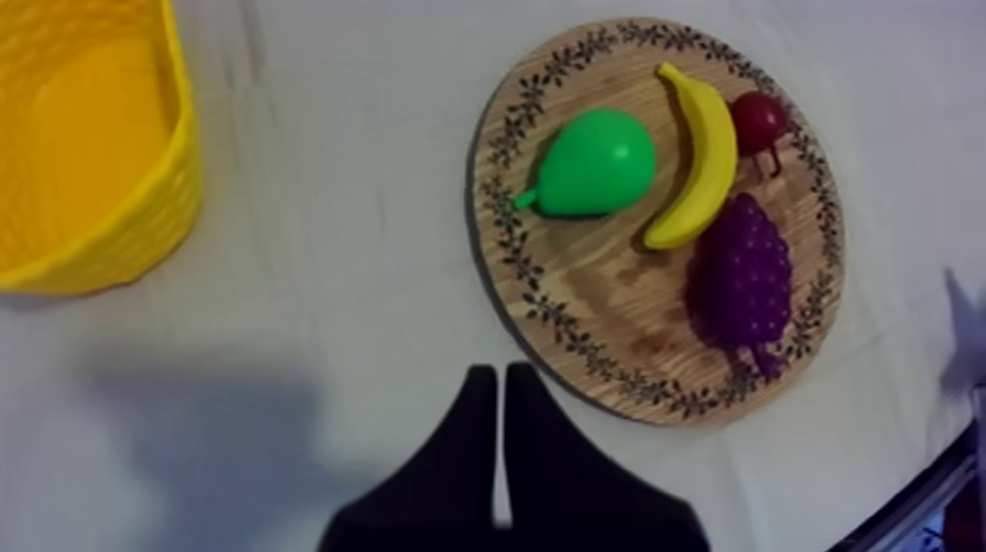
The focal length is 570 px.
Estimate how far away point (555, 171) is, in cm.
36.3
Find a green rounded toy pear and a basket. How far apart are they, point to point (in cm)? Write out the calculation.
Green rounded toy pear: at (597, 171), depth ≈ 35.4 cm
Basket: at (100, 175), depth ≈ 34.1 cm
Gap in the image plane ≈ 35.7 cm
Depth gap = 35.4 - 34.1 = 1.3 cm
Total distance = sqrt(gap in the image plane^2 + depth gap^2) = sqrt(35.7^2 + 1.3^2) = 35.7 cm
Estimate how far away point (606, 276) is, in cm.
39.5
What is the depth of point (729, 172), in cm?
38.8
